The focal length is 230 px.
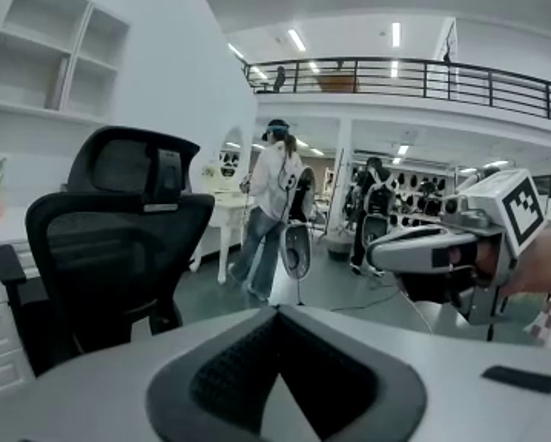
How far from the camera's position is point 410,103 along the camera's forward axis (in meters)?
3.589

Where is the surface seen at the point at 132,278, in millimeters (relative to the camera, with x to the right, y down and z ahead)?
(-376, 162, 560)

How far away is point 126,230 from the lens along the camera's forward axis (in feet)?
1.585

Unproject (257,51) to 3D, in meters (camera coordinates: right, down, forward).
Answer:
(-0.633, -5.870, 6.717)

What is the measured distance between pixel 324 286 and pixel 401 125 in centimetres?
353.2

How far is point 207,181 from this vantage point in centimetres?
226.4

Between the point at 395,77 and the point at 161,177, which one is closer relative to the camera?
the point at 161,177

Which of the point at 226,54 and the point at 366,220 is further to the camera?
the point at 366,220

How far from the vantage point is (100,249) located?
17.55 inches

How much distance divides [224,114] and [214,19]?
3.373 ft

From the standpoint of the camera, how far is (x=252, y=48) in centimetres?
661.5

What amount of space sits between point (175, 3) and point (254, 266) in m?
2.418

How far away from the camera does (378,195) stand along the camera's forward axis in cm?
280.5

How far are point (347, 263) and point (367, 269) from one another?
0.329 metres

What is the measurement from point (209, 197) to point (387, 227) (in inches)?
105.20

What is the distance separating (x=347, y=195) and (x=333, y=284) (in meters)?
2.271

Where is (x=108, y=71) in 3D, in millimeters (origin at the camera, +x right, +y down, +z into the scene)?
(-999, -852, 1003)

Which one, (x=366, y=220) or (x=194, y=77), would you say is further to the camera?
(x=366, y=220)

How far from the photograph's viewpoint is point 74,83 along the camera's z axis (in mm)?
919

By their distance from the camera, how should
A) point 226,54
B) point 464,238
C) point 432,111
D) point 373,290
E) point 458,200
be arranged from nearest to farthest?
point 464,238 → point 458,200 → point 226,54 → point 373,290 → point 432,111

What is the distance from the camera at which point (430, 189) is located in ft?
13.177

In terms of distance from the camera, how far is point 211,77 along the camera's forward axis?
6.395 feet

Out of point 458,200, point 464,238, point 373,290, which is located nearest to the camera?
point 464,238
